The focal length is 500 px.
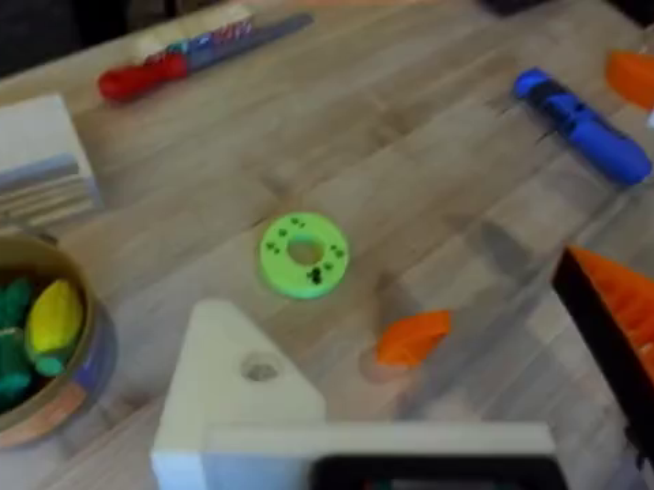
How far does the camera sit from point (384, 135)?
0.634 meters

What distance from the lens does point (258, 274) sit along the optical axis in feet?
1.638

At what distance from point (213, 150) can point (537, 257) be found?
392 mm

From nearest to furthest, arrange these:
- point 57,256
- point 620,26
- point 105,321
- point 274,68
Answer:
point 57,256, point 105,321, point 274,68, point 620,26

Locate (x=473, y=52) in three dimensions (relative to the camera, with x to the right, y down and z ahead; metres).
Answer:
(0.222, -0.292, 0.756)

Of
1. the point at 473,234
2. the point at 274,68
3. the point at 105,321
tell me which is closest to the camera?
the point at 105,321

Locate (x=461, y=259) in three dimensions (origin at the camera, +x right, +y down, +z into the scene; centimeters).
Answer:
(14.8, 1.6, 54.9)

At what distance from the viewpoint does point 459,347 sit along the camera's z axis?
490mm

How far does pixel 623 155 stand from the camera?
618 millimetres

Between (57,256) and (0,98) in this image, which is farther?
(0,98)

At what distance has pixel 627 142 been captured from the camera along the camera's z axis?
627 mm

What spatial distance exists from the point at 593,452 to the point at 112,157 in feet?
1.867

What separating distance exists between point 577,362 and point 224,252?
1.229 feet

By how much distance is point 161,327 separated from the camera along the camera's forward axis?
0.454 m

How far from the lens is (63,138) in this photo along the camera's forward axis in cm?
48.7

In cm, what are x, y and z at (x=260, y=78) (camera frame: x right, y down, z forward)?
(-8.7, -21.9, 65.4)

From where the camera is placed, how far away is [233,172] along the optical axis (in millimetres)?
564

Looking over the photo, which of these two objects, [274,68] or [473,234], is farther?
[274,68]

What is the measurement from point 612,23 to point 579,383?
68.9 centimetres

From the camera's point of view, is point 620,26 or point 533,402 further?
point 620,26

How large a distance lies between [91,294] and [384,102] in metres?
0.455

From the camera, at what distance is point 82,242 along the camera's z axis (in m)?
0.489

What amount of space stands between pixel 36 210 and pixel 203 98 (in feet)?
0.816
